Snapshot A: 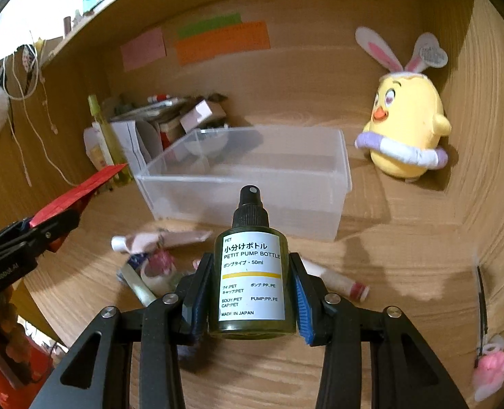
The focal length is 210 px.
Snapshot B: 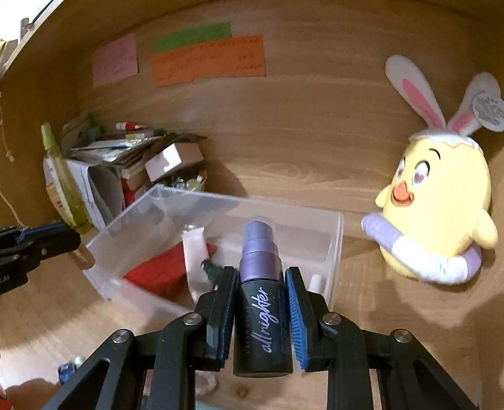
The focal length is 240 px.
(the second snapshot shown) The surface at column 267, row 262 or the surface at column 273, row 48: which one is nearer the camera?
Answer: the surface at column 267, row 262
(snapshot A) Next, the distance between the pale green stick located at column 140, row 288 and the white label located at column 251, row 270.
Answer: 6.2 inches
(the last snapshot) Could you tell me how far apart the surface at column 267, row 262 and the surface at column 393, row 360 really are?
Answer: 2.9 inches
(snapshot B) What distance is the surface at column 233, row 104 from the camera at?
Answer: 13.5 inches
